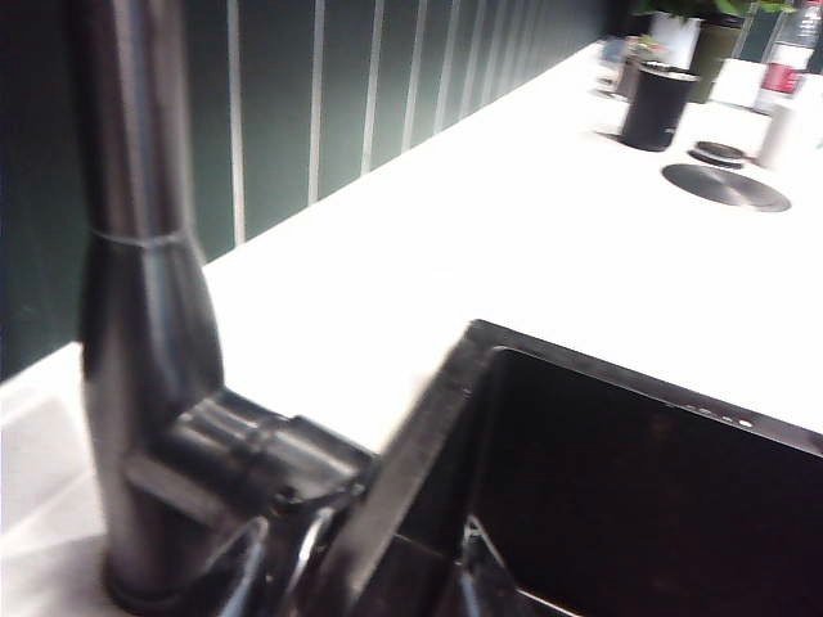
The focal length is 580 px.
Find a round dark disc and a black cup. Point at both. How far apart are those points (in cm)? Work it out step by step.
Round dark disc: at (729, 184), depth ≈ 76.7 cm
Black cup: at (656, 106), depth ≈ 82.3 cm
Offset in the image plane ≈ 14.3 cm
Depth offset = 82.3 − 76.7 = 5.6 cm
Distance = √(offset in the image plane² + depth offset²) = √(14.3² + 5.6²) = 15.4 cm
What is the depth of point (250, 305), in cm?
34.8
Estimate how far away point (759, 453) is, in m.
0.346
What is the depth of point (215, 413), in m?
0.168
